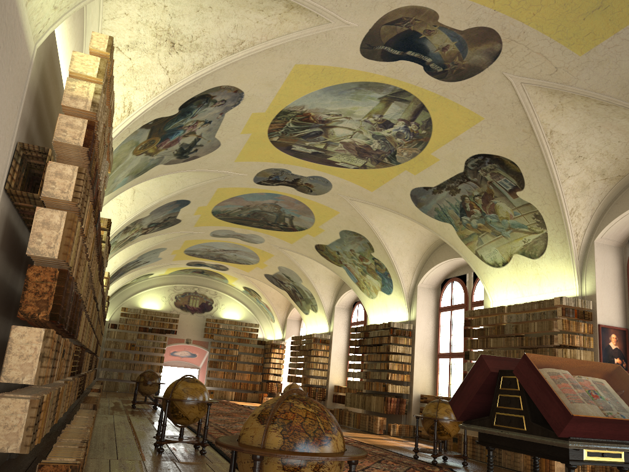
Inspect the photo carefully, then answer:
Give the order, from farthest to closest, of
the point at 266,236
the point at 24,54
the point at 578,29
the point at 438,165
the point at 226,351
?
the point at 226,351 → the point at 266,236 → the point at 438,165 → the point at 578,29 → the point at 24,54

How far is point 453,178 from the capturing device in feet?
45.6

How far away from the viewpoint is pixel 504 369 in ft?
19.4

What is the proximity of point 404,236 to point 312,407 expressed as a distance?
14706 millimetres

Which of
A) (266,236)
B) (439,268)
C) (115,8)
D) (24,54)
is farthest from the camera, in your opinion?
(266,236)

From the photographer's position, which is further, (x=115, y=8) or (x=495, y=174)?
(x=495, y=174)

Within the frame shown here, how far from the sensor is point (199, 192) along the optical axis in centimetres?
1722

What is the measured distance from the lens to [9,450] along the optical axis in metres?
4.61

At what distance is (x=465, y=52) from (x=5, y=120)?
312 inches

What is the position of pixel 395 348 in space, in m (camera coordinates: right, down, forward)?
(2.82, 3.56, 19.04)

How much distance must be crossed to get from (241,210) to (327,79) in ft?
32.9

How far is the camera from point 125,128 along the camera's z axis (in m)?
9.41

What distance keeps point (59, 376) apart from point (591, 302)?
11.1m

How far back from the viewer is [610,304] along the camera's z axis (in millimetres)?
12428

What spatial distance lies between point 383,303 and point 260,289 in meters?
13.1

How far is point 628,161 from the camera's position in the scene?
1152 centimetres

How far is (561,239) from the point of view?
12.8 meters

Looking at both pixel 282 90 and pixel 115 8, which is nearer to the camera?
pixel 115 8

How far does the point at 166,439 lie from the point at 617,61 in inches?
404

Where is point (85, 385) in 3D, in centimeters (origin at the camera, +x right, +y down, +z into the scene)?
(-653, 393, 1549)

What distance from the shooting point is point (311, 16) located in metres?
8.74

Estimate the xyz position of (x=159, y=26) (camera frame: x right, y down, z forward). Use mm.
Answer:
(-2422, -3446, 8506)

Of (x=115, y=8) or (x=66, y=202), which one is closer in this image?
(x=66, y=202)
